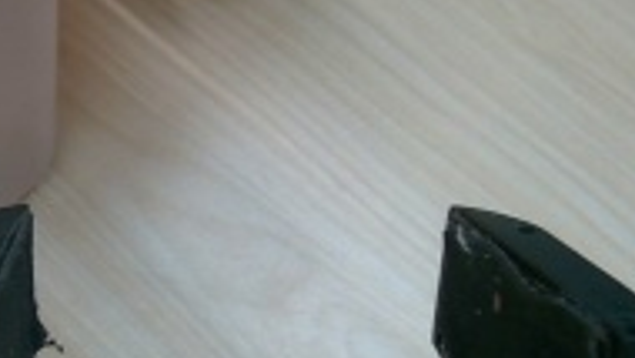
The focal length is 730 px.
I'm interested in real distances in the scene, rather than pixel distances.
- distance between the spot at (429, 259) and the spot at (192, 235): 88 mm.
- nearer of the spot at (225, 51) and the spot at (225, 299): The spot at (225, 299).
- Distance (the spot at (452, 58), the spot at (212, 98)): 106 mm.
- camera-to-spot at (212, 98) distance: 276 mm.
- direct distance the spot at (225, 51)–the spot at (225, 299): 100 mm.
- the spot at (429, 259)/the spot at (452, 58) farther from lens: The spot at (452, 58).
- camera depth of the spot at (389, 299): 264 mm.
